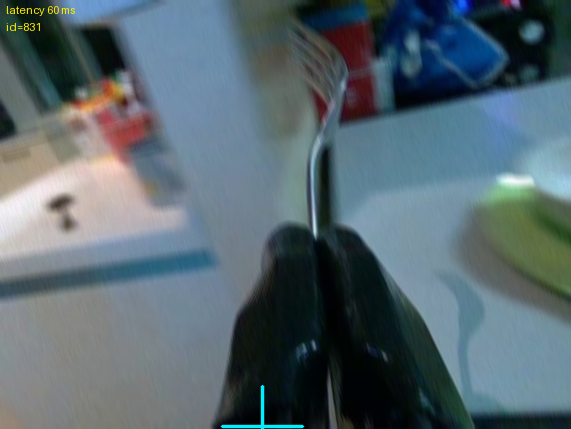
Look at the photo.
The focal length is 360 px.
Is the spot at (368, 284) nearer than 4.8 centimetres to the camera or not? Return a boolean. False
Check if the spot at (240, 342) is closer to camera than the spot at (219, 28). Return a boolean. True
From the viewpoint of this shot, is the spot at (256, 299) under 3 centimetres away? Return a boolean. False
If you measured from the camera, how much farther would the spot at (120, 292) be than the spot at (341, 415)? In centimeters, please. Around 38.8 centimetres
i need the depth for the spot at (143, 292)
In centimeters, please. Around 44.4 centimetres
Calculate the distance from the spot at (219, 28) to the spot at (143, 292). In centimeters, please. Around 31.7 centimetres
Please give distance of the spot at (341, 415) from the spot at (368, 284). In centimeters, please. Around 2.3 centimetres
